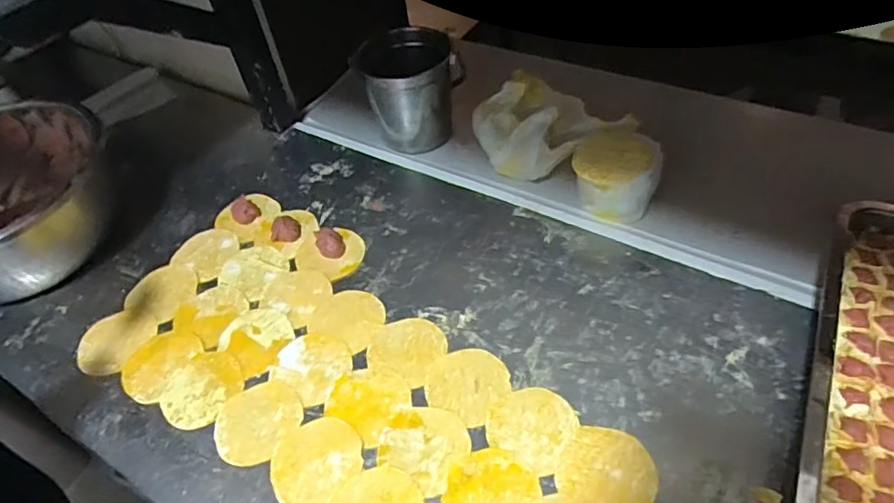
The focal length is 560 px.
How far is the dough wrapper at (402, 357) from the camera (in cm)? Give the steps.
Edge pixels: (376, 331), (436, 360)
Actual size: about 7.0 cm
Apparent size = sqrt((436 - 376)^2 + (360 - 331)^2) = 67 px
Depth = focal length * actual size / apparent size = 560 * 7.0 / 67 = 58.5 cm
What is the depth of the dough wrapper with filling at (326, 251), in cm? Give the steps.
Edge pixels: (295, 254), (365, 254)
Actual size: about 8.5 cm
Apparent size = 365 - 295 = 70 px
Depth = focal length * actual size / apparent size = 560 * 8.5 / 70 = 68.0 cm
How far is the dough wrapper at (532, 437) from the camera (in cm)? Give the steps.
Edge pixels: (495, 402), (566, 446)
Actual size: about 7.8 cm
Apparent size = sqrt((566 - 495)^2 + (446 - 402)^2) = 84 px
Depth = focal length * actual size / apparent size = 560 * 7.8 / 84 = 52.0 cm
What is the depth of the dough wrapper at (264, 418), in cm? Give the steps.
Edge pixels: (214, 423), (300, 423)
Actual size: about 8.5 cm
Apparent size = 300 - 214 = 86 px
Depth = focal length * actual size / apparent size = 560 * 8.5 / 86 = 55.3 cm
